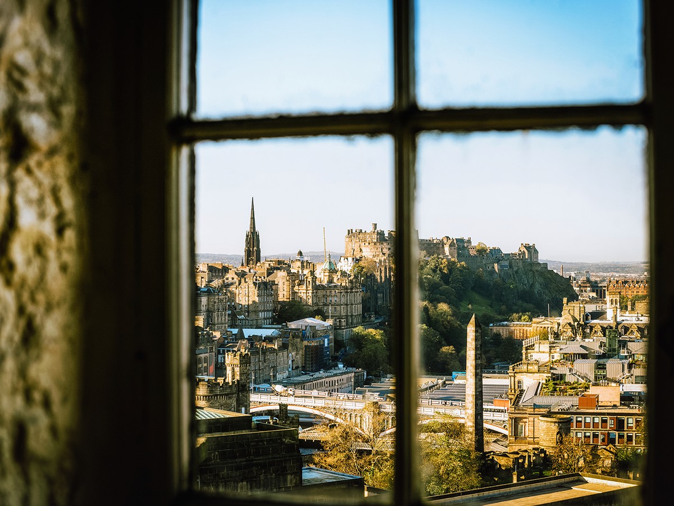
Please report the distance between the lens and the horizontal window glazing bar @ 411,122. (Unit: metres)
About 1.107 m.

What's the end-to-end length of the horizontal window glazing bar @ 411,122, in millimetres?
Best guess, 540 mm.

